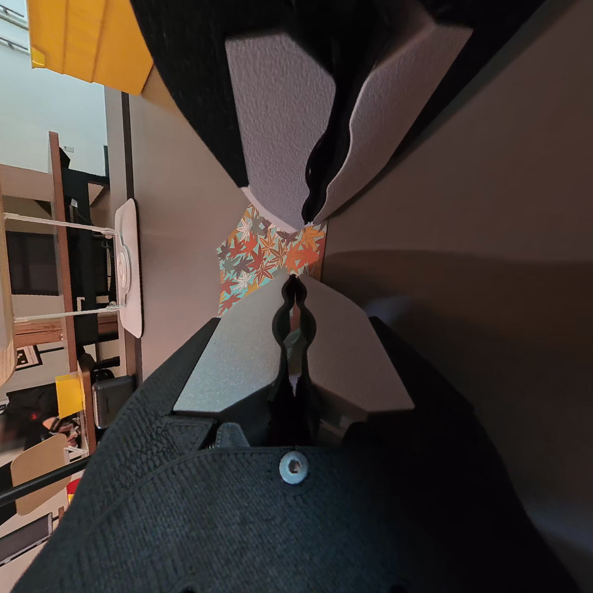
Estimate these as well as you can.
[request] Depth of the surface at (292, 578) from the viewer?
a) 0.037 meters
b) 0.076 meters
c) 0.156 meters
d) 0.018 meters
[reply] a) 0.037 meters
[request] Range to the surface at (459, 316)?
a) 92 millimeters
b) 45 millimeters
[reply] a) 92 millimeters
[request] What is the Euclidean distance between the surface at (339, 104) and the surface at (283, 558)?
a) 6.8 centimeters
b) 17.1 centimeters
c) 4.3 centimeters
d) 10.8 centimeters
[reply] d) 10.8 centimeters
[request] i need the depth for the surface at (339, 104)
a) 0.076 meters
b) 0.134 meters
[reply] a) 0.076 meters
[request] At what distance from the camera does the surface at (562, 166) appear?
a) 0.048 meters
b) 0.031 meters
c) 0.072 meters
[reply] c) 0.072 meters
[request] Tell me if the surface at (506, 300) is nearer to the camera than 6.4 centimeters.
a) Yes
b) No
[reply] b) No
